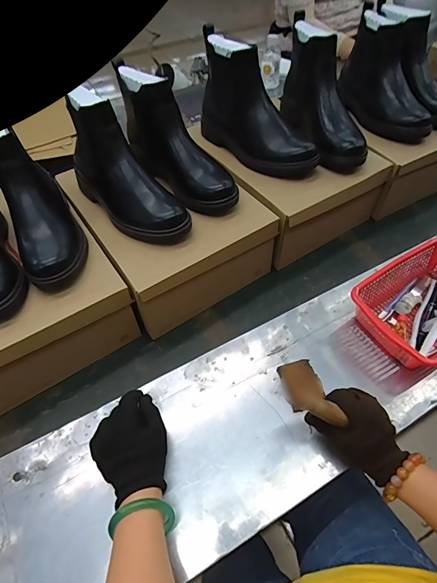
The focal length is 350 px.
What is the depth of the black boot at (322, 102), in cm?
63.1
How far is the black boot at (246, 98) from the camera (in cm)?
61.3
